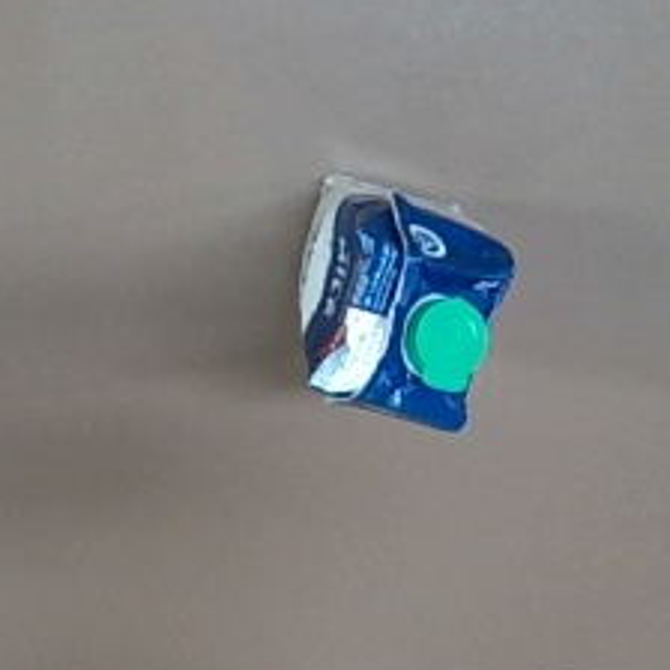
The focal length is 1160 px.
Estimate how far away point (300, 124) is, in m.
0.62
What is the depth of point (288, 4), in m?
0.61
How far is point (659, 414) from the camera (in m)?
0.65
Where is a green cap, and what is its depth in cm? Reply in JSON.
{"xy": [447, 336], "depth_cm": 43.9}
